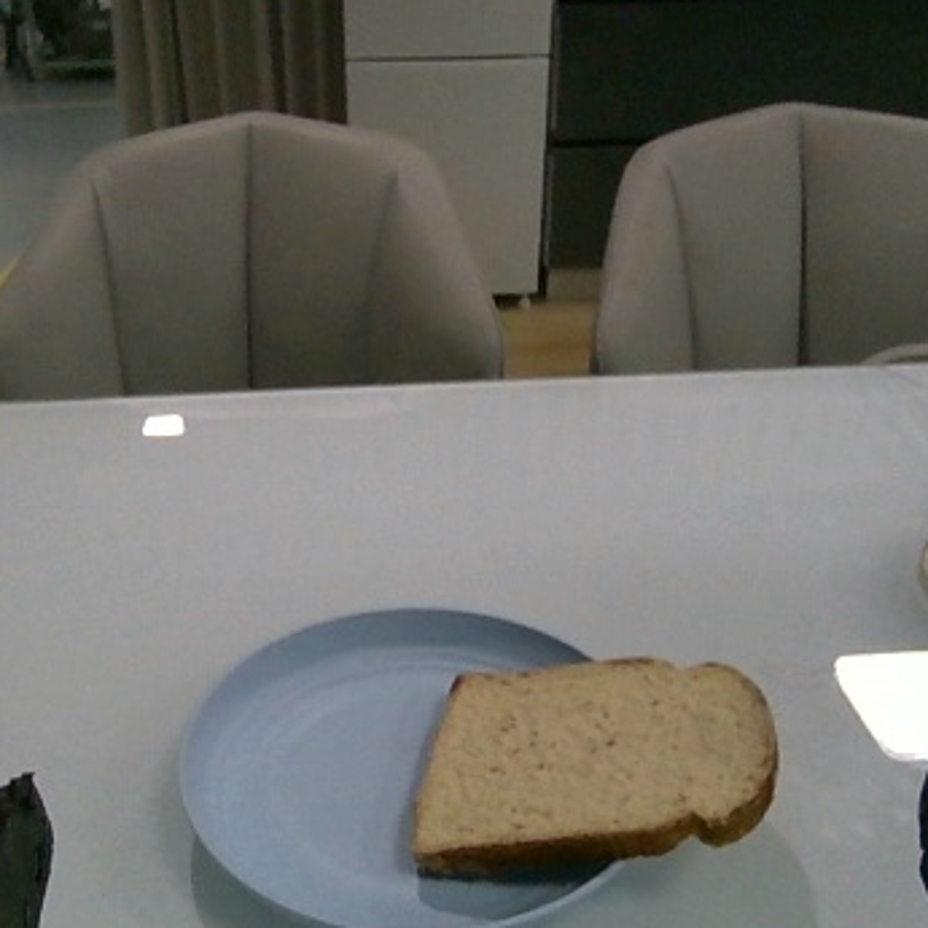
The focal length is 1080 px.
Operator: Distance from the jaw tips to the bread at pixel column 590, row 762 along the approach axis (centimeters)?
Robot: Approximately 24.2 cm.
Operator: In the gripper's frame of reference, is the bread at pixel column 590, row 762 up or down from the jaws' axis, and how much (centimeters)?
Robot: The up/down move of the end effector in its own frame that lines it up with the bread at pixel column 590, row 762 is 21.4 cm down.
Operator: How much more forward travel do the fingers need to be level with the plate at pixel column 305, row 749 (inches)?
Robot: 11.5 in along the approach axis.
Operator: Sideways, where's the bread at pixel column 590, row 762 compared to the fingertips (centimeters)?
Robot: For the bread at pixel column 590, row 762: 8.3 cm to the right.
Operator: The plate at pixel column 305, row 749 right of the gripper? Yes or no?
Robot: no
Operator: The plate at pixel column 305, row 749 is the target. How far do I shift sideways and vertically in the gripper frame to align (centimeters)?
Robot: In gripper coordinates, pointing the fingers straight at the plate at pixel column 305, row 749 calls for a shift of 3.0 cm to the left and 25.1 cm down.
